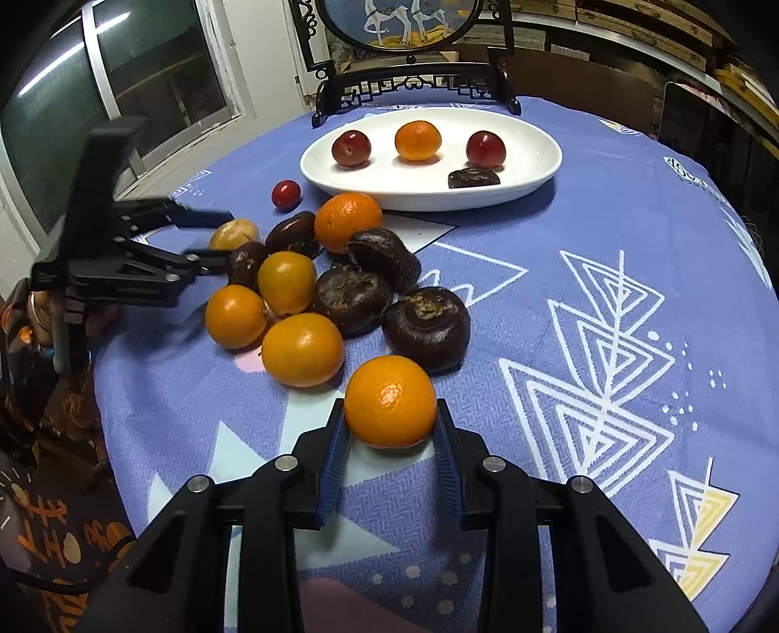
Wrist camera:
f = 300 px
Prompt: Please compare the white plate at (531, 182) and the tangerine at (390, 400) and say which is nearer to the camera.
Response: Going with the tangerine.

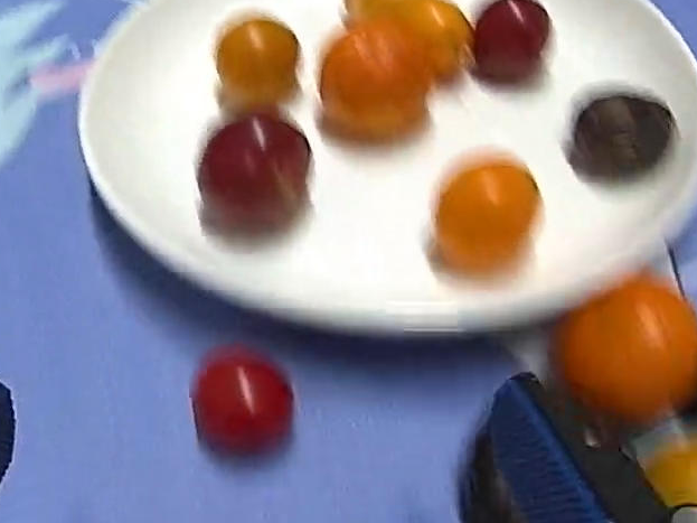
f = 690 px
Prompt: Please compare the white plate at (139, 184) and the red plum at (242, 399) and say which is nearer to the camera.
Response: Going with the red plum.

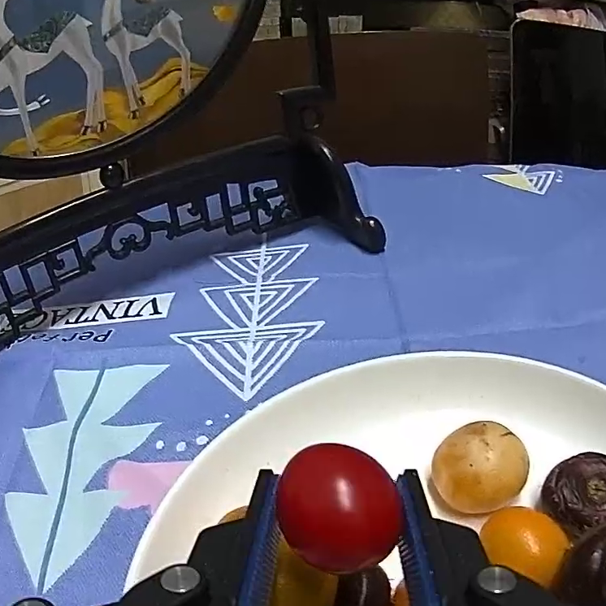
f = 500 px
Prompt: Please compare the red cherry tomato at (338, 507) and the black-framed round deer screen at (59, 8) and say which is nearer to the camera.
Response: Going with the red cherry tomato.

